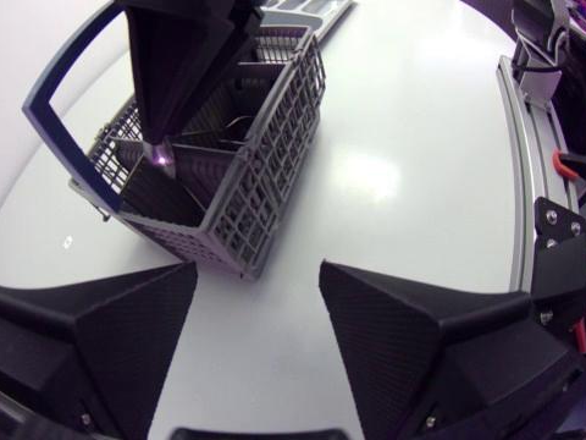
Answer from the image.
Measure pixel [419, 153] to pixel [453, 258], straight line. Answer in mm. Approximately 119 mm.
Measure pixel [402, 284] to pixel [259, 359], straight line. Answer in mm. Approximately 181 mm.
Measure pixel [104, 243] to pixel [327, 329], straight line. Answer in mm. Approximately 275 mm.
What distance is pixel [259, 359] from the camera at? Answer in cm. Around 20.9 cm.
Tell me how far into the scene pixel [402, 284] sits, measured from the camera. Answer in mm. Roughly 69 mm.
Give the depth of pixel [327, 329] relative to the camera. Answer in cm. About 21.4 cm.
